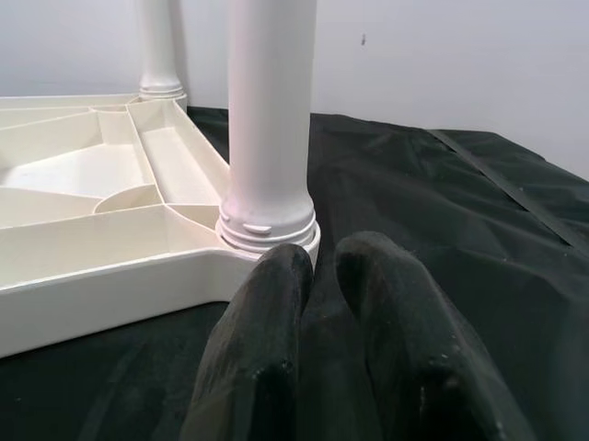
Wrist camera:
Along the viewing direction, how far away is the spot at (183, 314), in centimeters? 17.6 centimeters
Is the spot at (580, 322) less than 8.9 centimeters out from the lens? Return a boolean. false
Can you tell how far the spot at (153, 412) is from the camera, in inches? 5.2 inches
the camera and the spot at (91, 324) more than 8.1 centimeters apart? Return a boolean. true
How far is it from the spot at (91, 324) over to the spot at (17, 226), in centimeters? 5.4 centimeters
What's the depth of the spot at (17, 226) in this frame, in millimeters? 159 millimeters
